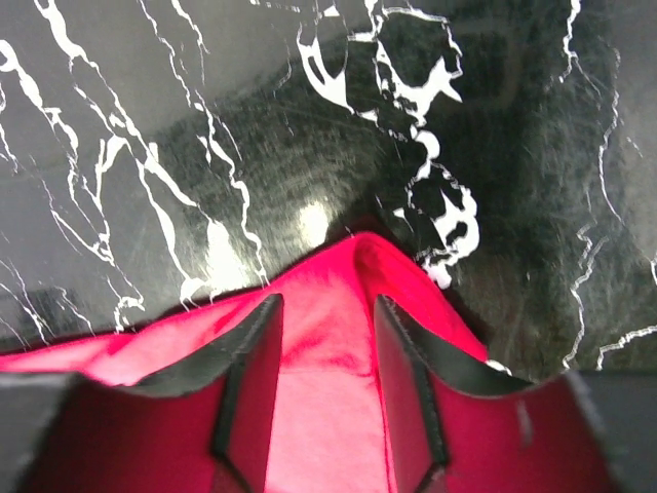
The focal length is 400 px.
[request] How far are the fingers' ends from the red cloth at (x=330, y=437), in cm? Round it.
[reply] Around 10 cm, I'd say.
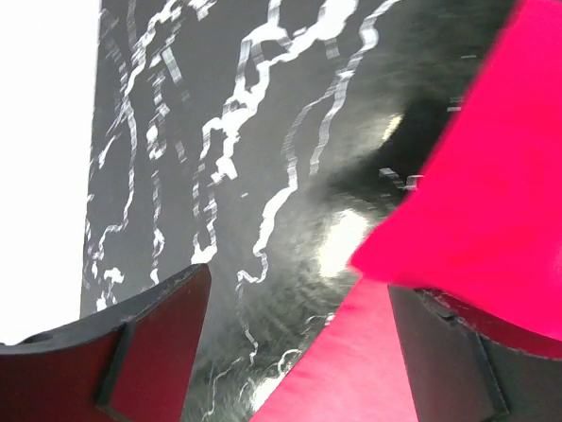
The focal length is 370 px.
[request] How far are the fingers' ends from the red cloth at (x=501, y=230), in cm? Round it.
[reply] Around 8 cm, I'd say.
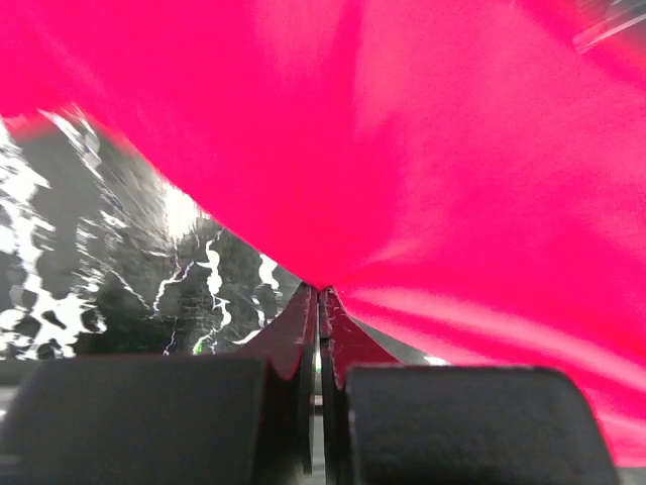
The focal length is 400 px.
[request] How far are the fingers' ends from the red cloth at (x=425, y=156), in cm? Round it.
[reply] Around 12 cm, I'd say.
